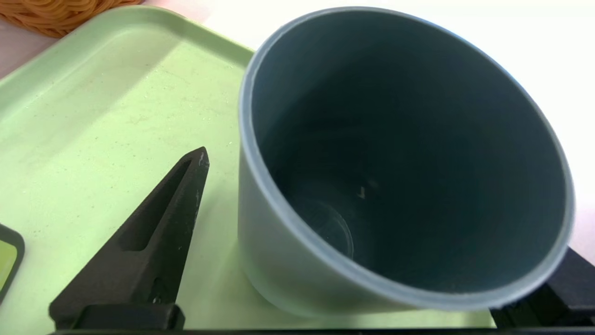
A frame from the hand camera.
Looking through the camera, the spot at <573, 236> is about 7.5 in away.
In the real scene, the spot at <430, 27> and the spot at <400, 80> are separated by 0.7 in, point to point.
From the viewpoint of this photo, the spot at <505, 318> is 3.0 in away.
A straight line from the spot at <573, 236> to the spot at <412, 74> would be 7.4 in long.
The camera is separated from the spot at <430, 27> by 3.1 in.
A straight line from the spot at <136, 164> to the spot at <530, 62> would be 13.5 in long.
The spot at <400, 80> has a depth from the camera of 3.6 in.
